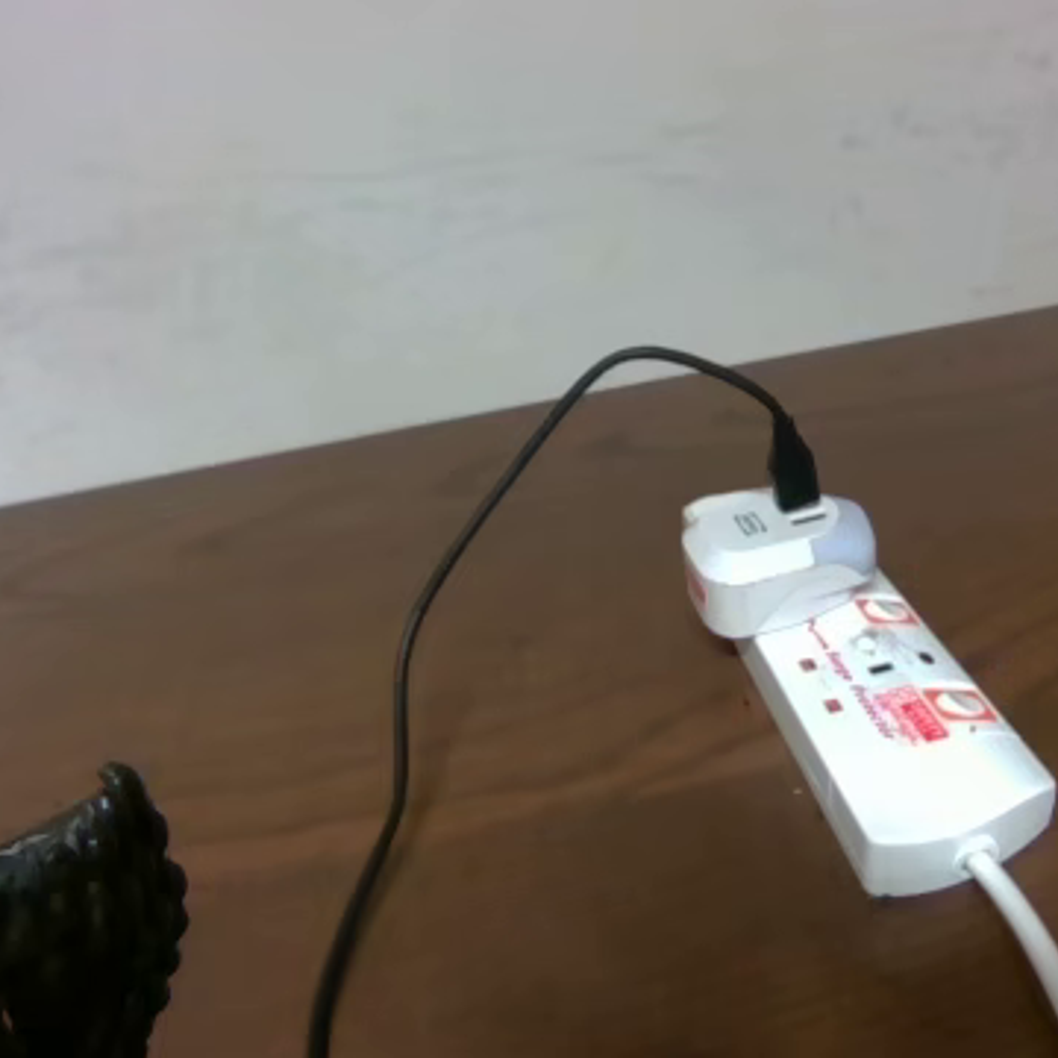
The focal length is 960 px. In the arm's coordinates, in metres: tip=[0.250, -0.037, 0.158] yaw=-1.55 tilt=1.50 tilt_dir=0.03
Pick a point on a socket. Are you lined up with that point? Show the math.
Socket: pixel (877, 706)
Going straight down, the gripper lands: below the image
Gap right in the image ≈ 0.061 m
Gap up in the image ≈ 0.177 m
Image right, in the arm's axes = (cos(yaw), sin(yaw)) = (cos(-1.55), sin(-1.55)) = (0.021, -1.000)
Image up, in the arm's axes = (-sin(yaw), cos(yaw)) = (1.000, 0.021)
Move = gap right × image right + gap up × image up = 0.061 × (0.021, -1.000) + 0.177 × (1.000, 0.021) = (0.178, -0.057) m
Target = tip + move = (0.250, -0.037) + (0.178, -0.057) = (0.428, -0.094) m
Length of the move = √(0.178² + (-0.057)²) = 0.187 m
Lined up (within 0.02 m)? 0.187 ≥ 0.02, so no
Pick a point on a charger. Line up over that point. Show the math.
Charger: pixel (774, 562)
Going straight down, the gripper lands: below the image
Gap right in the image ≈ 0.036 m
Gap up in the image ≈ 0.227 m
Image right, in the arm's axes = (cos(yaw), sin(yaw)) = (cos(-1.55), sin(-1.55)) = (0.021, -1.000)
Image up, in the arm's axes = (-sin(yaw), cos(yaw)) = (1.000, 0.021)
Move = gap right × image right + gap up × image up = 0.036 × (0.021, -1.000) + 0.227 × (1.000, 0.021) = (0.228, -0.031) m
Target = tip + move = (0.250, -0.037) + (0.228, -0.031) = (0.478, -0.068) m
Length of the move = √(0.228² + (-0.031)²) = 0.230 m
Lined up already (within 0.02 m)? 0.230 ≥ 0.02, so no
